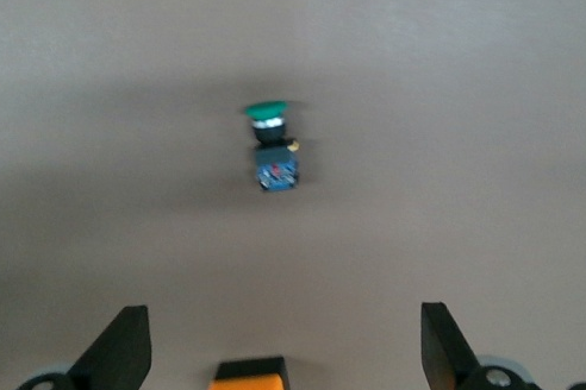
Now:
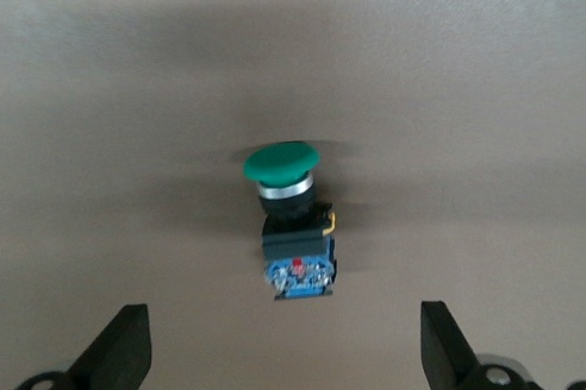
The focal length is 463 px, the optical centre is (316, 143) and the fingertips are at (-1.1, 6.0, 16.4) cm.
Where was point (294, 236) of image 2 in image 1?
[273, 150]
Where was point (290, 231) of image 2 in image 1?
[270, 147]
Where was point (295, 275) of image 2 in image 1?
[274, 176]
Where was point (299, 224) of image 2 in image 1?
[276, 143]
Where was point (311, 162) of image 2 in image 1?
[283, 107]
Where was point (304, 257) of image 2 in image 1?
[279, 164]
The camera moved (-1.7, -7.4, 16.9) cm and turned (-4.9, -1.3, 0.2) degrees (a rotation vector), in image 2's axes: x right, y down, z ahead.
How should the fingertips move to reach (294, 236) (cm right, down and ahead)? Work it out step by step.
Match in image 1: (273, 150)
Lens distortion: small
Without the rotation = (273, 150) rotated by (4.9, 1.3, -0.2) degrees = (283, 111)
Disparity in y = 111 - 236 = -125 px
Pixels from centre = 111 - 143 = -32 px
Depth = (focal length × move down - pixels from centre × move ahead) / disparity = (463 × (-7.4) - (-32) × 16.9) / (-125) = (-3426.2 - (-540.8)) / (-125) = -2885.4 / (-125) = 23.1 cm
Right of the camera = (x - centre x) × depth / focal length = (294 - 316) × 23.1 / 463 = -1.1 cm
Down from the camera = (y - centre y) × depth / focal length = (236 - 143) × 23.1 / 463 = 4.6 cm
From the fingertips = (right, down, depth) - fingertips = (-1.1, 4.6, 23.1) - (-1.1, 6.0, 16.4) = (0.0, -1.4, 6.7) cm
Between the fingers? no
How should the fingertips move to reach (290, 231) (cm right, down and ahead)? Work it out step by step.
Match in image 1: (270, 147)
Lens distortion: small
Without the rotation = (270, 147) rotated by (4.9, 1.3, -0.2) degrees = (280, 108)
Disparity in y = 108 - 231 = -123 px
Pixels from centre = 108 - 143 = -35 px
Depth = (focal length × move down - pixels from centre × move ahead) / disparity = (463 × (-7.4) - (-35) × 16.9) / (-123) = (-3426.2 - (-591.5)) / (-123) = -2834.7 / (-123) = 23.0 cm
Right of the camera = (x - centre x) × depth / focal length = (290 - 316) × 23.0 / 463 = -1.3 cm
Down from the camera = (y - centre y) × depth / focal length = (231 - 143) × 23.0 / 463 = 4.4 cm
From the fingertips = (right, down, depth) - fingertips = (-1.3, 4.4, 23.0) - (-1.1, 6.0, 16.4) = (-0.2, -1.6, 6.6) cm
Between the fingers? no
